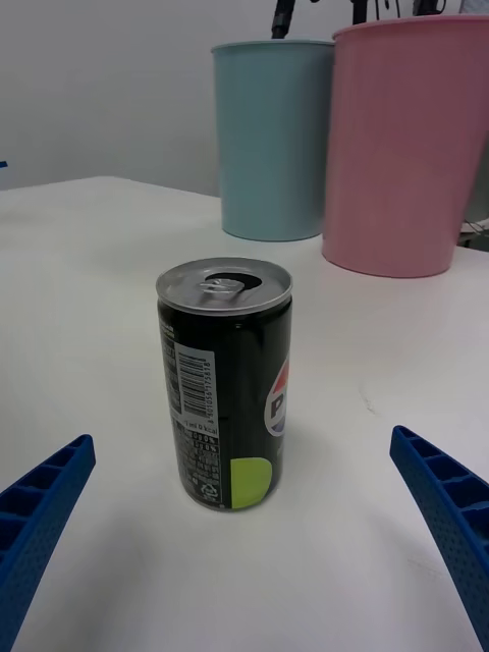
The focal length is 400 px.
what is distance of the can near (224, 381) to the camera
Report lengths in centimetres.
14.6 cm
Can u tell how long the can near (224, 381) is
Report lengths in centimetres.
11.3 cm
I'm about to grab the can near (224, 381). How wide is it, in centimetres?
5.0 cm
